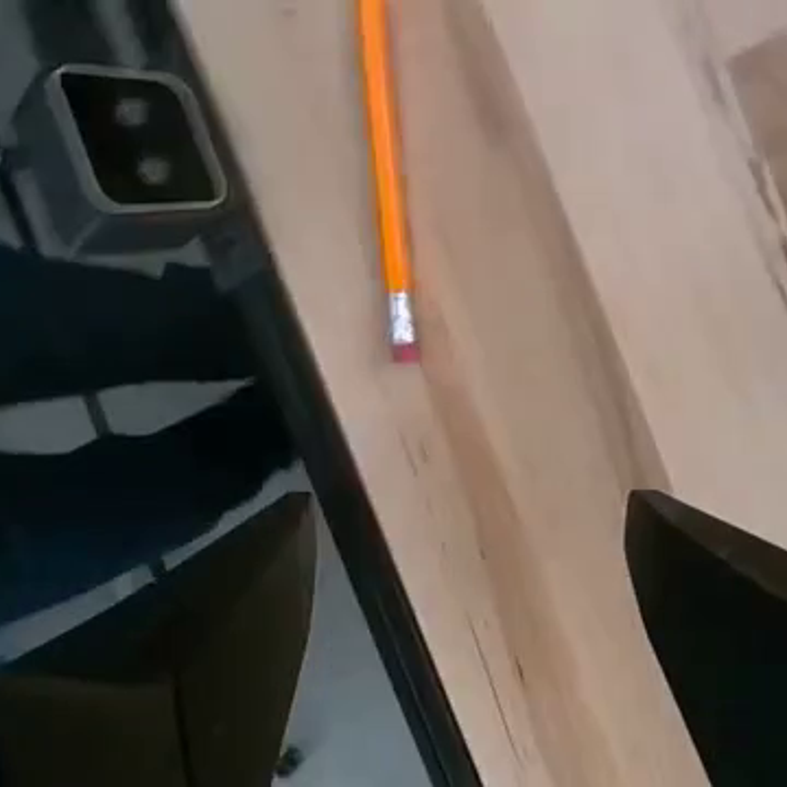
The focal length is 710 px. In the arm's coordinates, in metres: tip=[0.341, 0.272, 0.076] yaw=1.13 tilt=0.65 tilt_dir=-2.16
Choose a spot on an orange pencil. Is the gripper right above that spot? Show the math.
Orange pencil: at (381, 101)
Spot straight below the gripper: (654, 407)
Error right in the picture ≈ -0.075 m
Error up in the picture ≈ 0.072 m
Picture right, in the arm's axes = (cos(yaw), sin(yaw)) = (cos(1.13), sin(1.13)) = (0.427, 0.904)
Picture up, in the arm's axes = (-sin(yaw), cos(yaw)) = (-0.904, 0.427)
Move = error right × picture right + error up × picture up = -0.075 × (0.427, 0.904) + 0.072 × (-0.904, 0.427) = (-0.097, -0.037) m
Goal = tip + move = (0.341, 0.272) + (-0.097, -0.037) = (0.244, 0.235) m
Length of the move = √((-0.097)² + (-0.037)²) = 0.104 m
Lined up (within 0.02 m)? 0.104 ≥ 0.02, so no
